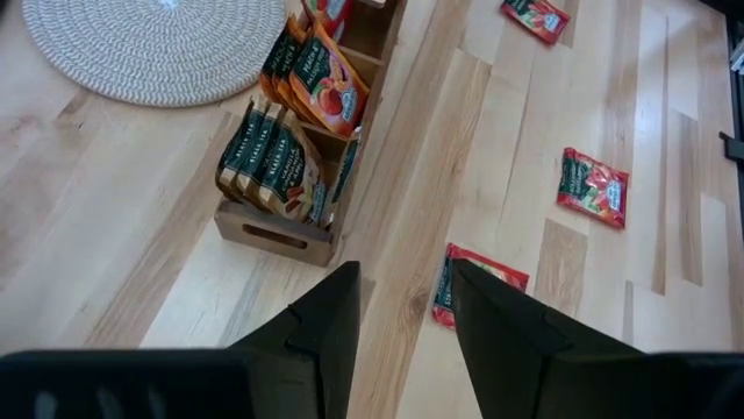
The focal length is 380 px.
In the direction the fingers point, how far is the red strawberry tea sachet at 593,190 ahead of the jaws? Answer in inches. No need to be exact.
10in.
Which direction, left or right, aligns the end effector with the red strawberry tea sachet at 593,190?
Right.
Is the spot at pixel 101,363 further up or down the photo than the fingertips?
Down.
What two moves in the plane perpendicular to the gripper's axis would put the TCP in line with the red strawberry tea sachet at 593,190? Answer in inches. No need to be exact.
Right: 8in, down: 2in.
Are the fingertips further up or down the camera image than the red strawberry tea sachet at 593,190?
Down.
